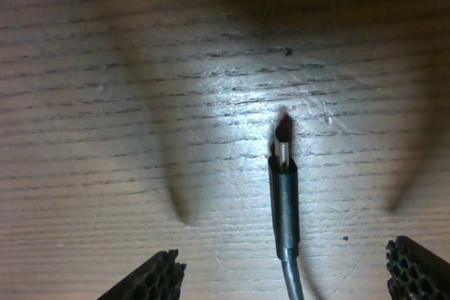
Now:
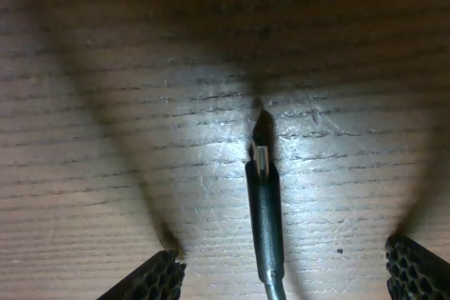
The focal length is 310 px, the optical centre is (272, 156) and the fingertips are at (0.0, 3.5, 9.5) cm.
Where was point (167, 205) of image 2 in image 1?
[198, 194]
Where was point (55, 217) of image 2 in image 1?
[100, 205]
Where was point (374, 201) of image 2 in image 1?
[376, 192]
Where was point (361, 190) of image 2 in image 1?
[364, 182]
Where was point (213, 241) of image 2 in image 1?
[234, 228]
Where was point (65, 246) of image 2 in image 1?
[104, 231]
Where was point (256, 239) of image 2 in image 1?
[276, 221]
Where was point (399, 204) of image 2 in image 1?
[397, 195]
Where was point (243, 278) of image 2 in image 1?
[258, 264]
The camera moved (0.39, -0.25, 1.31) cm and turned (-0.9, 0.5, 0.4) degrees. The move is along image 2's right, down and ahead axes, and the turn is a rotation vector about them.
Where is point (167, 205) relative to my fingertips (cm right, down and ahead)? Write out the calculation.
Match in image 1: (198, 194)
Lens distortion: small
Corrected for the turn = (198, 194) rotated by (0.9, -0.5, -0.4) degrees = (196, 190)
Disparity in x = 196 - 167 = 29 px
Pixels from centre = 196 - 272 = -76 px
Depth = (focal length · move right - pixels from centre · move ahead) / disparity = (310 · 0.39 - (-76) · 1.31) / 29 = (120.9 - (-99.56)) / 29 = 220.46 / 29 = 7.6 cm
Right of the camera = (x - centre x) · depth / focal length = (167 - 272) · 7.6 / 310 = -2.6 cm
Down from the camera = (y - centre y) · depth / focal length = (205 - 156) · 7.6 / 310 = 1.2 cm
From the fingertips = (right, down, depth) - fingertips = (-2.6, 1.2, 7.6) - (0.0, 3.5, 9.5) = (-2.6, -2.3, -1.9) cm
Is that point where the fingertips would close? no
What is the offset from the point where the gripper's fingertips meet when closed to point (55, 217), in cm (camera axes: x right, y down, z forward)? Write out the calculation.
Match in image 1: (100, 205)
Lens distortion: small
Corrected for the turn = (100, 205) rotated by (0.9, -0.5, -0.4) degrees = (97, 201)
Disparity in x = 97 - 55 = 42 px
Pixels from centre = 97 - 272 = -175 px
Depth = (focal length · move right - pixels from centre · move ahead) / disparity = (310 · 0.39 - (-175) · 1.31) / 42 = (120.9 - (-229.25)) / 42 = 350.15 / 42 = 8.3 cm
Right of the camera = (x - centre x) · depth / focal length = (55 - 272) · 8.3 / 310 = -5.8 cm
Down from the camera = (y - centre y) · depth / focal length = (217 - 156) · 8.3 / 310 = 1.6 cm
From the fingertips = (right, down, depth) - fingertips = (-5.8, 1.6, 8.3) - (0.0, 3.5, 9.5) = (-5.8, -1.9, -1.2) cm
Is that point where the fingertips would close? no
